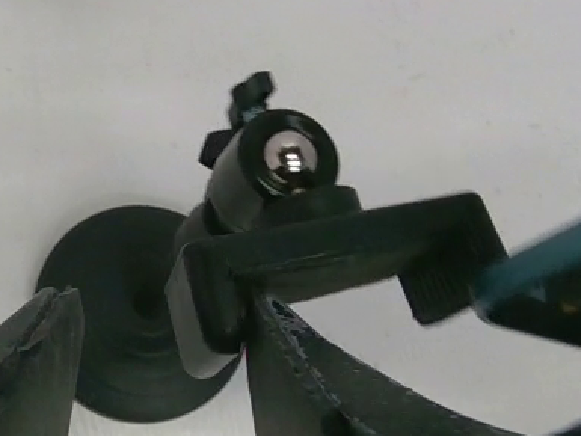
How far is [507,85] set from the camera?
49.0 cm

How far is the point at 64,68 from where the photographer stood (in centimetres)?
36.4

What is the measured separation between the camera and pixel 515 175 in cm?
46.4

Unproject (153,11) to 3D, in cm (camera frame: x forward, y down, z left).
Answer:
(40.1, -12.9, 8.6)

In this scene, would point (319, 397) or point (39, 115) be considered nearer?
point (319, 397)

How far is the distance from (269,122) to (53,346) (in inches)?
3.14

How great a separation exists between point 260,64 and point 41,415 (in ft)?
1.111

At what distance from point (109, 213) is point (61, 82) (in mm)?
88

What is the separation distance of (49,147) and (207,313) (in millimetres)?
247

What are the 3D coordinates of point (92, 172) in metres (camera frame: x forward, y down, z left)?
(0.350, -0.025, 0.109)

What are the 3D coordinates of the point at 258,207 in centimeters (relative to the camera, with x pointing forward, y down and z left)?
(16.5, -0.3, 0.8)

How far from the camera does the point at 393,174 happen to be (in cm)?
42.6

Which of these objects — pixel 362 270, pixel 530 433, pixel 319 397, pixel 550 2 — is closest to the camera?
pixel 319 397

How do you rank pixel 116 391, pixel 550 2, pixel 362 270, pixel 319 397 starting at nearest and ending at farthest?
1. pixel 319 397
2. pixel 362 270
3. pixel 116 391
4. pixel 550 2

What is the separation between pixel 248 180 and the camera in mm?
162

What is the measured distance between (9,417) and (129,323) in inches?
9.31

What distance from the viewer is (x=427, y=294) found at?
0.162m

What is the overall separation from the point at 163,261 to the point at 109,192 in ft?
0.173

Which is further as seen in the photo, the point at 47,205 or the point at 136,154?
the point at 136,154

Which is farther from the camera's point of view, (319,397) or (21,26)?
(21,26)

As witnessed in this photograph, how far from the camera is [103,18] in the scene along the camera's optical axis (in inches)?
15.15

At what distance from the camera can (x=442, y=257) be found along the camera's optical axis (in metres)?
0.159

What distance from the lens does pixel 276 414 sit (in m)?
0.115
